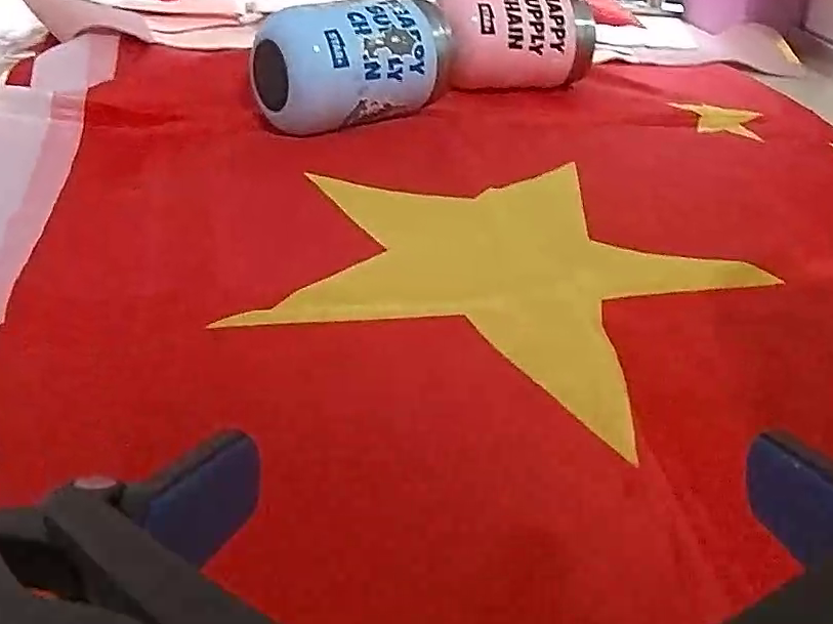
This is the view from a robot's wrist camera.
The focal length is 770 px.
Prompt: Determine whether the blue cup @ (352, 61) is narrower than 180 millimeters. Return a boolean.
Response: True

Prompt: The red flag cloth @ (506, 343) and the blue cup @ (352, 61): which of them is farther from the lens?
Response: The blue cup.

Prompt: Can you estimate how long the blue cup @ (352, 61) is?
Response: 127 millimeters.

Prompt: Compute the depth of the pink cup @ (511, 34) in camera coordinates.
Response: 537 millimeters.

